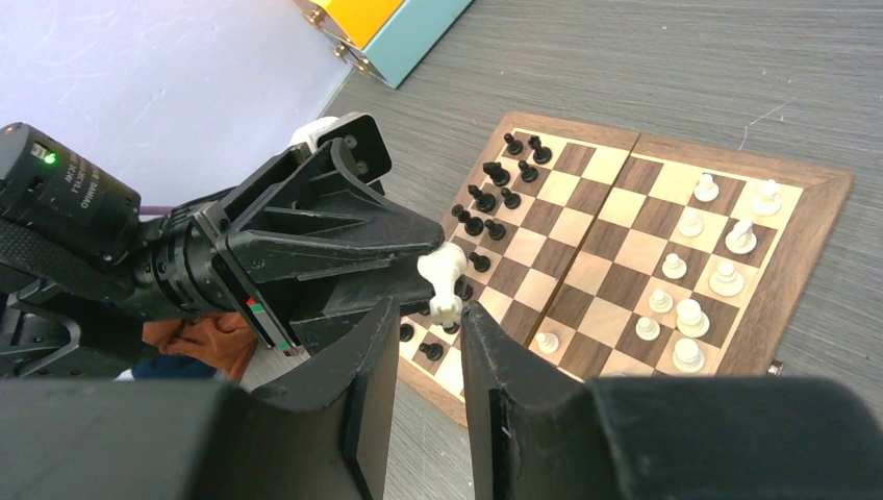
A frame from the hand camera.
Input: Lateral offset direction of the white pawn seen at 706,190 relative to the TCP: left or right?
Output: Right, I think.
Input: sideways offset the board seen at 547,224 vs gripper
I need it in inches.
Output: From here, 4.0 inches to the right.
Input: How far does the arm still need to advance before the fingertips are even with the board seen at 547,224 (inches)?
Output: Estimated 7.6 inches.
Input: Report the depth value at the white pawn seen at 706,190. I need it in inches.
Output: I'd estimate 13.1 inches.
